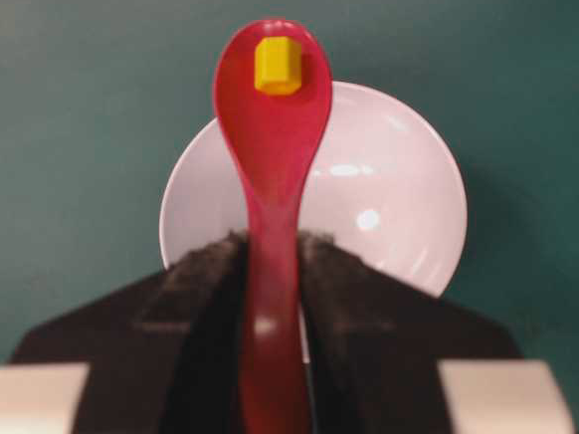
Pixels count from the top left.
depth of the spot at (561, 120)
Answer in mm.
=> The camera is 399 mm from the spot at (561, 120).
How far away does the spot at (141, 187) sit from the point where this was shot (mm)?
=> Depth: 417 mm.
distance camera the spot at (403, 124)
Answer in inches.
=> Around 14 in.
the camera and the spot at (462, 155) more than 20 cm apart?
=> Yes
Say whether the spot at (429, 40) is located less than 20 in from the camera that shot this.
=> Yes
